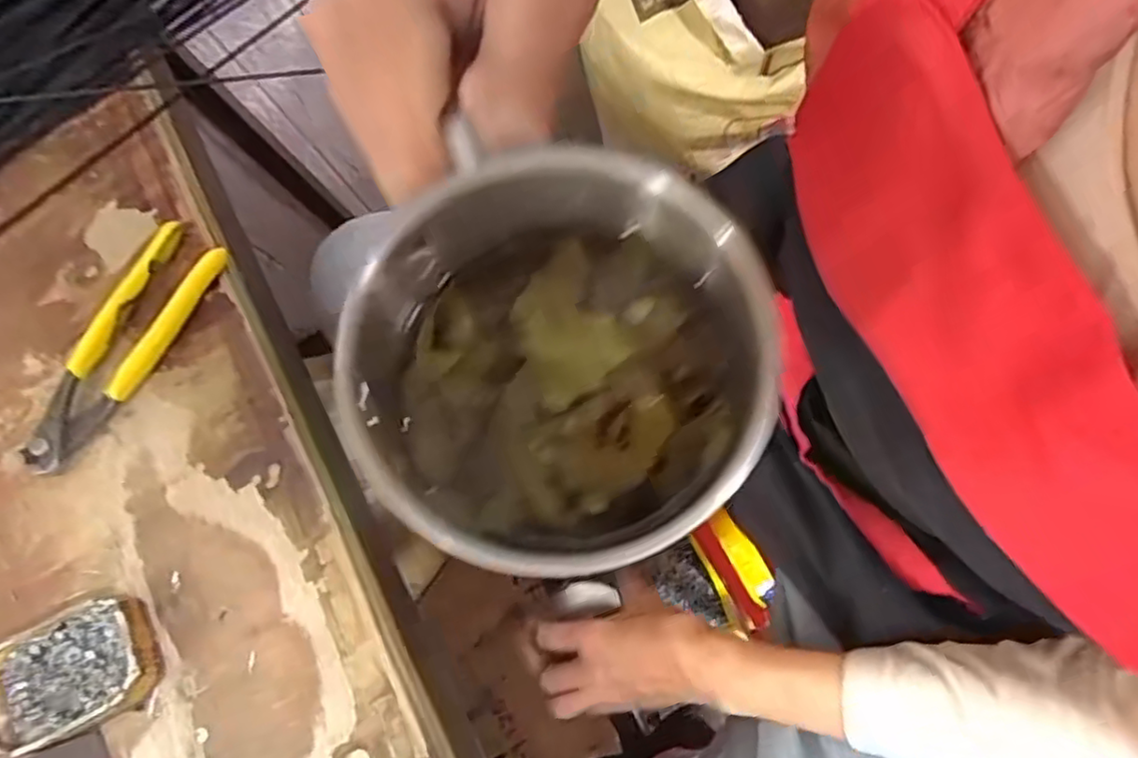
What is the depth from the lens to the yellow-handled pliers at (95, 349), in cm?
39.1
